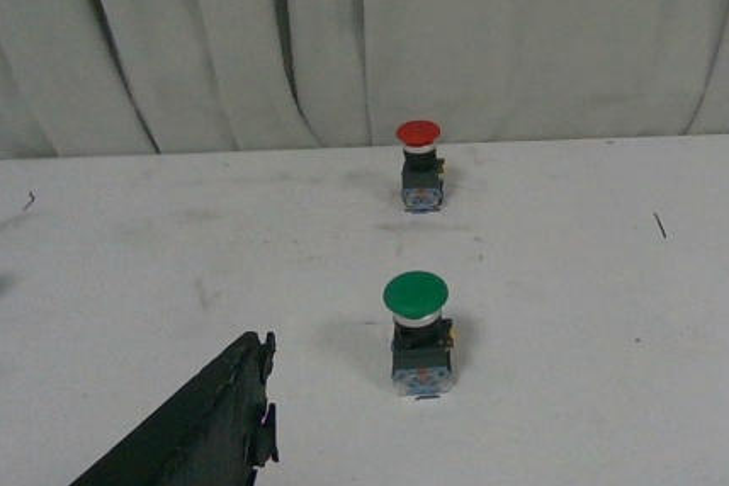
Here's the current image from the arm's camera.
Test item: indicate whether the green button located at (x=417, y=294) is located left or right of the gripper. left
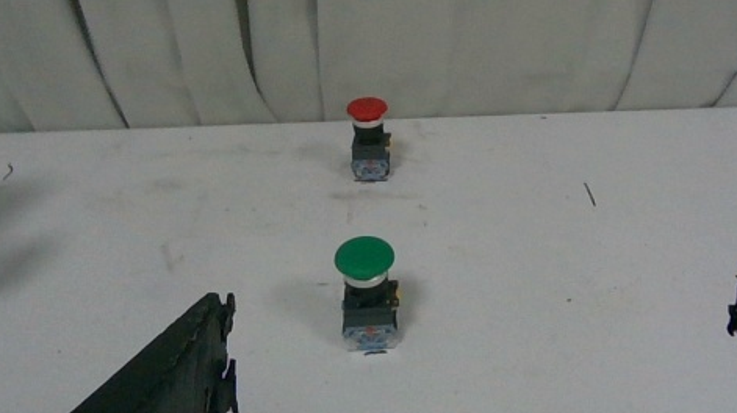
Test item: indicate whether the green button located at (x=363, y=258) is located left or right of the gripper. left
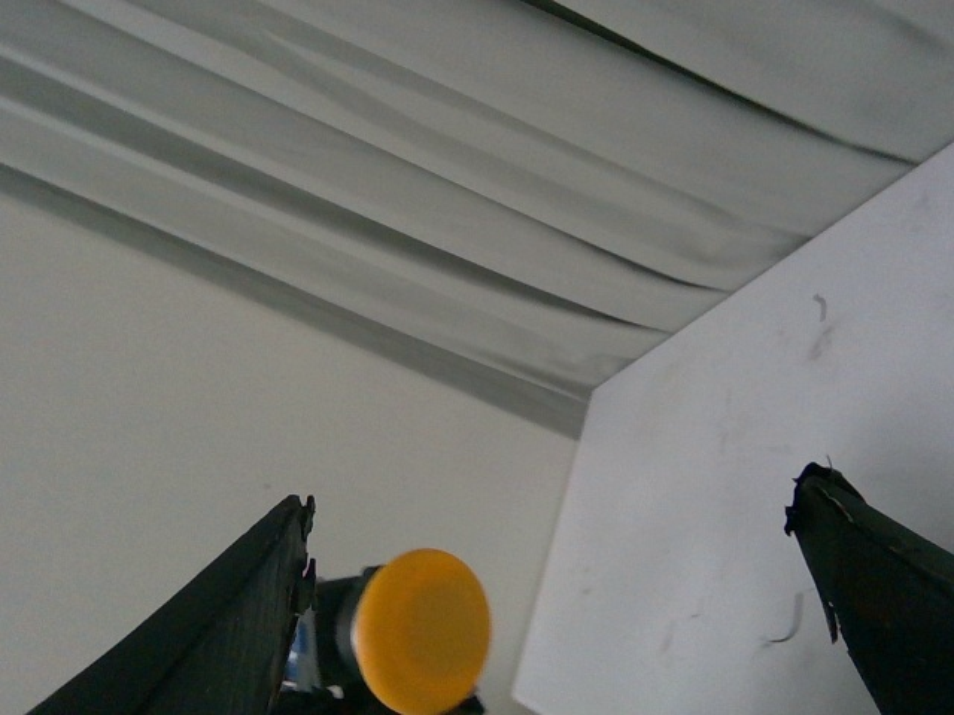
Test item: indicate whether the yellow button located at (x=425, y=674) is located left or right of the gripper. left
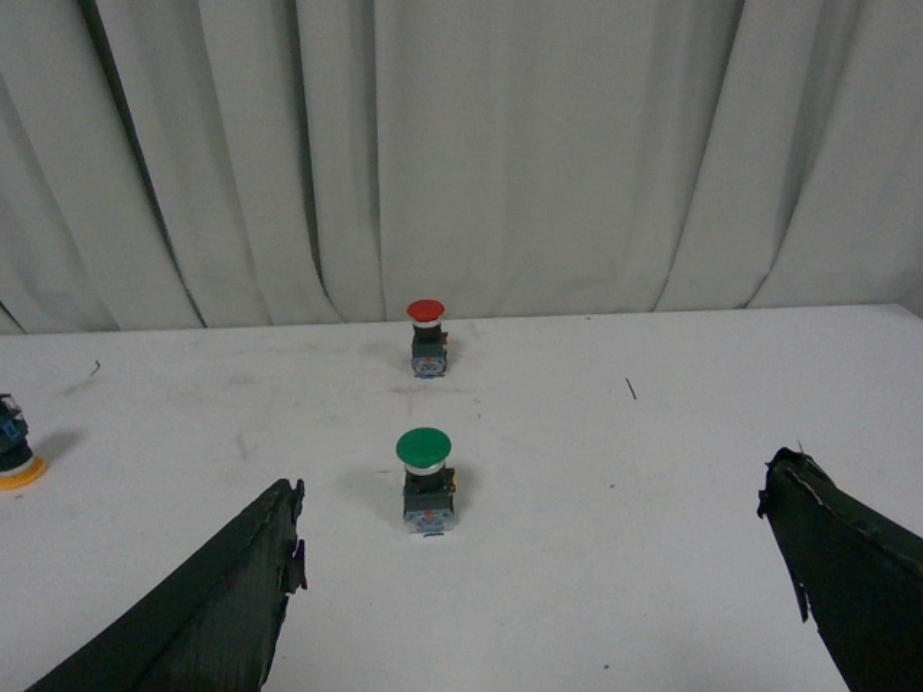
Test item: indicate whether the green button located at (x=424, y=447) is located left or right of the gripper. left
